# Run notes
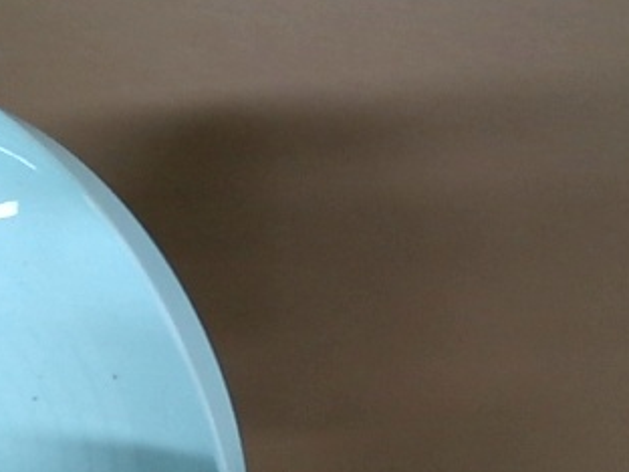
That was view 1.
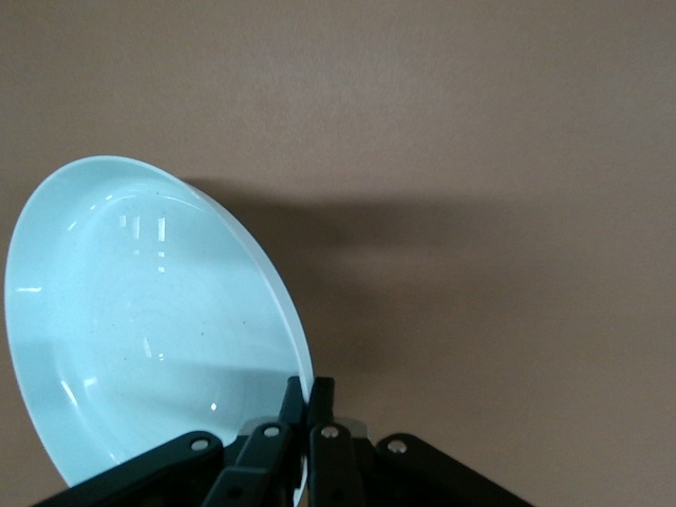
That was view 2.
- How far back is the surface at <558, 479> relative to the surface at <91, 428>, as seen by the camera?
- 8.7 cm
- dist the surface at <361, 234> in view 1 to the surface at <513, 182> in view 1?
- 9.3 cm
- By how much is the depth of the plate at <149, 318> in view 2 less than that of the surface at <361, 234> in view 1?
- 27.9 cm
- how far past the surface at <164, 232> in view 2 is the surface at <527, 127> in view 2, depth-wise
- 6.0 cm
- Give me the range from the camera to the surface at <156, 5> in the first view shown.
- 43.4 cm
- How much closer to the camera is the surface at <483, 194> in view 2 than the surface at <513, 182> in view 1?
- 21.3 cm
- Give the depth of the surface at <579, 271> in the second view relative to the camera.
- 25.3 cm
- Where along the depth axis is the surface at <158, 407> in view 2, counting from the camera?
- 19.4 cm
